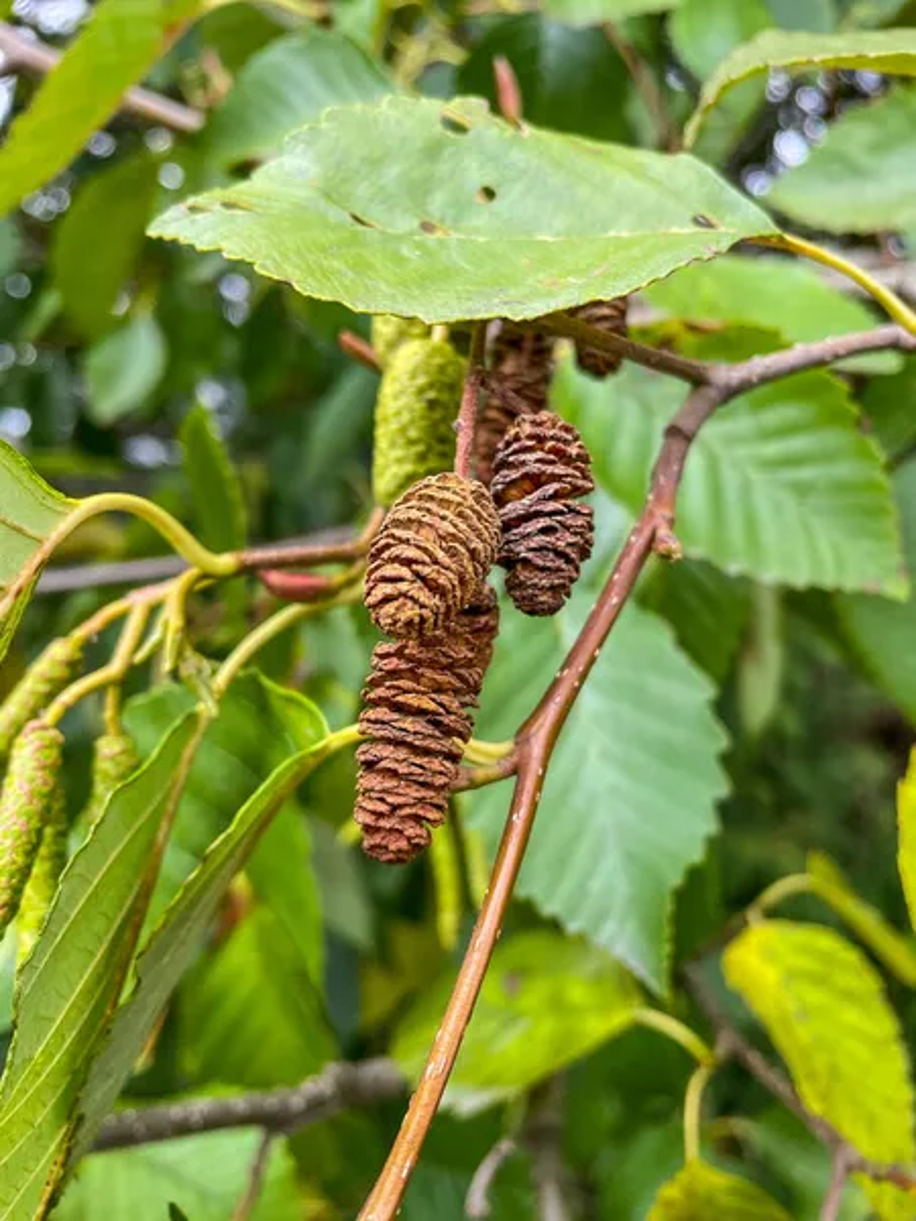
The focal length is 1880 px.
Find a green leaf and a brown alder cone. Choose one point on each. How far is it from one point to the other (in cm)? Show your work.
Green leaf: at (469, 226), depth ≈ 14.8 cm
Brown alder cone: at (420, 729), depth ≈ 13.1 cm
Difference in the image plane ≈ 3.9 cm
Depth difference = 14.8 - 13.1 = 1.7 cm
Distance = √(difference in the image plane² + depth difference²) = √(3.9² + 1.7²) = 4.3 cm
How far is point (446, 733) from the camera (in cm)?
13.1
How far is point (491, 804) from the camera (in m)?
0.22
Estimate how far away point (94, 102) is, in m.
0.21
